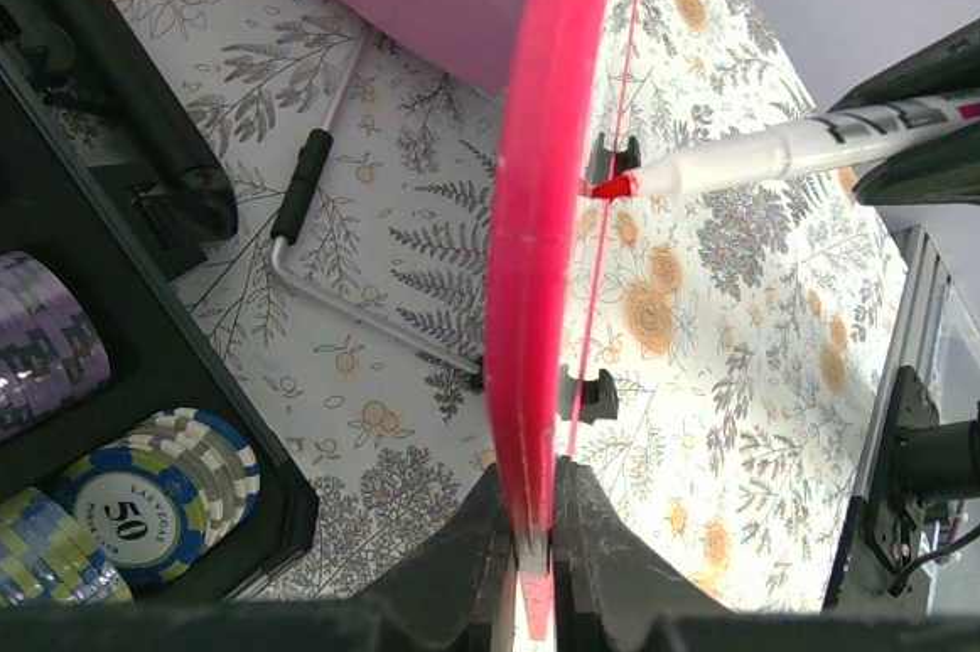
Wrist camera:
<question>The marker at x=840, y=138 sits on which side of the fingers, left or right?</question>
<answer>Right</answer>
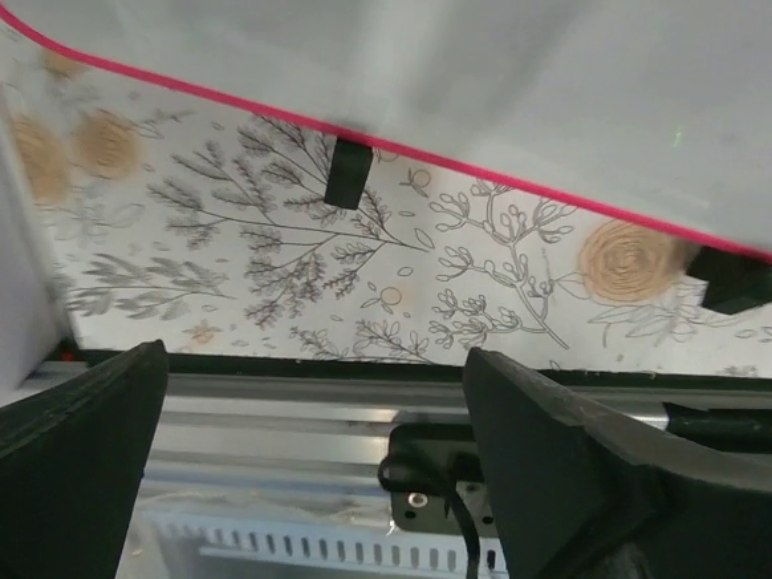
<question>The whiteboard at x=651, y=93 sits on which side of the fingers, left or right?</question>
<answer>Right</answer>
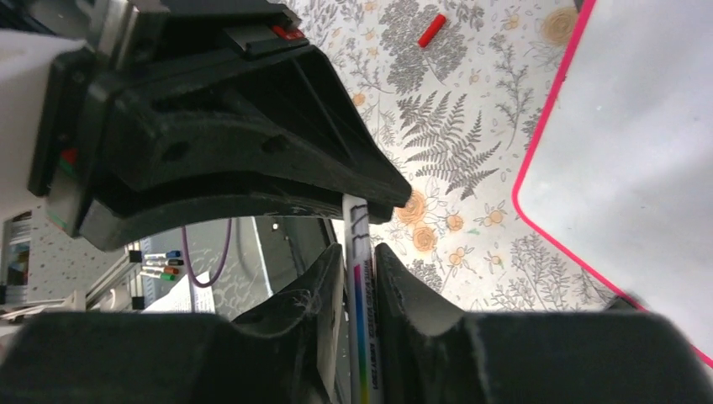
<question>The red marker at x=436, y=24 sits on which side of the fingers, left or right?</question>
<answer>Right</answer>
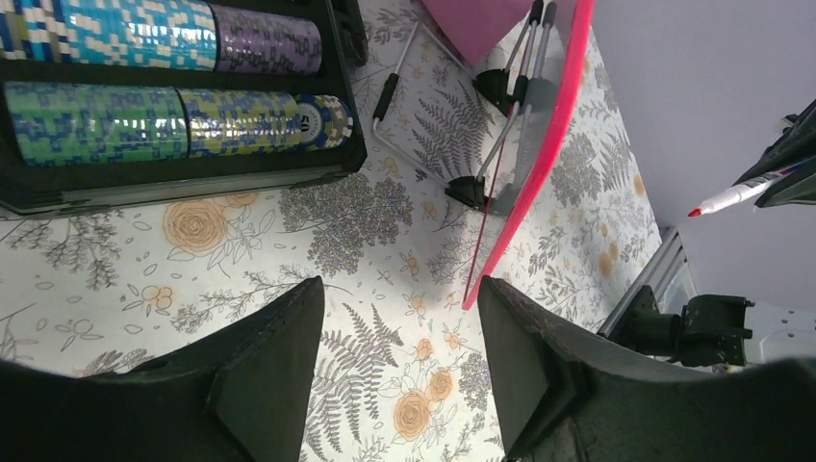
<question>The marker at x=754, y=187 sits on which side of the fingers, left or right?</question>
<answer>Right</answer>
